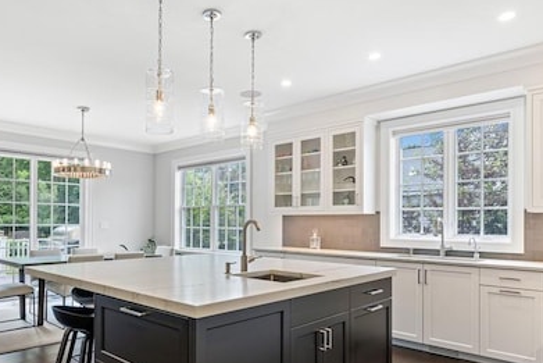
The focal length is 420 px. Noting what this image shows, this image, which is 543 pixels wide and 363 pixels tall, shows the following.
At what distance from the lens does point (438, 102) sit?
14.7 ft

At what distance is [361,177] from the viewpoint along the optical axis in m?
4.86

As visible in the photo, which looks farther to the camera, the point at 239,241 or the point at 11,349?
the point at 239,241

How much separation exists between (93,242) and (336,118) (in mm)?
4403

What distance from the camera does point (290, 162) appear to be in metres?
5.50

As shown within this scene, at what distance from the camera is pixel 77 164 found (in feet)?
16.3

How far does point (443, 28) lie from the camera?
3460mm

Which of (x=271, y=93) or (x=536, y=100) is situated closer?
(x=536, y=100)

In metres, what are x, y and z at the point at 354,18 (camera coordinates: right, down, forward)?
(0.55, -1.13, 3.21)

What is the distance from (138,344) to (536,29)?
359 centimetres

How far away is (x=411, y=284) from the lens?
4184 mm

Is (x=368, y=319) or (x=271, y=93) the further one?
(x=271, y=93)

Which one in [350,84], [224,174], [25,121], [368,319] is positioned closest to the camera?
[368,319]

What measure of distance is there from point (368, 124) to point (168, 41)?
2.49 metres

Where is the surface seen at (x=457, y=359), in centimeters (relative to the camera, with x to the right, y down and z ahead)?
(162, 159, 396)

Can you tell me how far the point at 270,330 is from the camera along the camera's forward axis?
1.95 m

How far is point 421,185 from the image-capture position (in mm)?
4819

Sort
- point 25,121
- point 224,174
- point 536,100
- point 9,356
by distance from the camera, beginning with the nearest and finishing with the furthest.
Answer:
point 9,356, point 536,100, point 25,121, point 224,174

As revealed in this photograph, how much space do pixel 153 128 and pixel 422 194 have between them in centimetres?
312

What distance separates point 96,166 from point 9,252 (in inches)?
86.8

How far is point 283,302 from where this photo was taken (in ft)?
6.68

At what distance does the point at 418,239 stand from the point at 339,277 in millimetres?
2466

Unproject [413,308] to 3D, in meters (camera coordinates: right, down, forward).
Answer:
(1.29, 1.20, 4.16)
